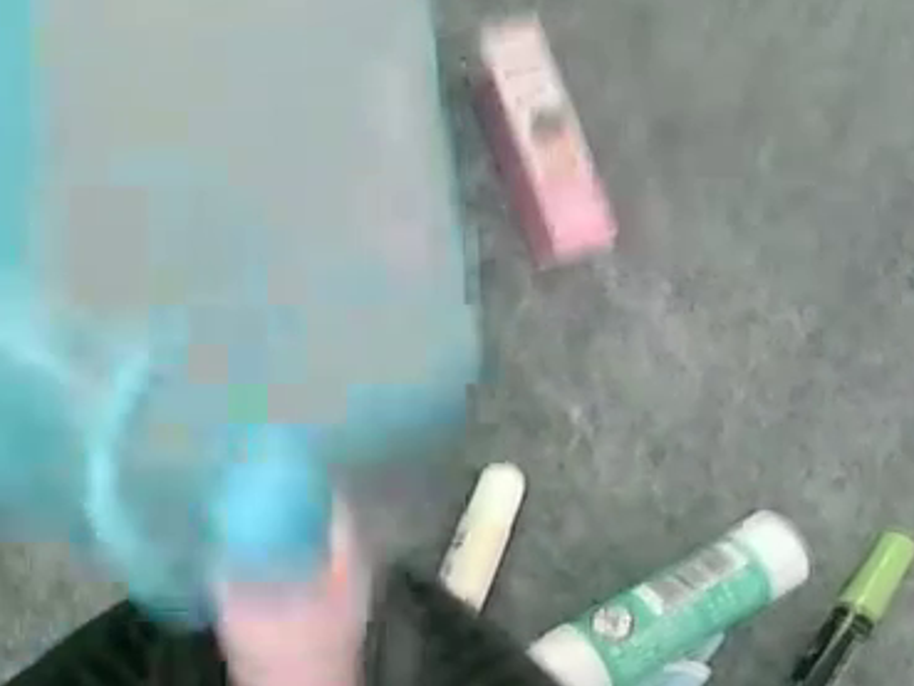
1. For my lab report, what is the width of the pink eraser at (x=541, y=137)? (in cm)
I'd put it at 2.2 centimeters.
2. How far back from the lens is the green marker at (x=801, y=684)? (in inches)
Looks like 11.1 inches.
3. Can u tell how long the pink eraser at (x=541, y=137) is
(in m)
I'd guess 0.062 meters.
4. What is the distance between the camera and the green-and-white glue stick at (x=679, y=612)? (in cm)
Maybe 26.3 centimeters.
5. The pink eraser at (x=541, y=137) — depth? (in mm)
Around 276 millimeters.
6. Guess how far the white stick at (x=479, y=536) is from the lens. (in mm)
Somewhere near 265 millimeters.
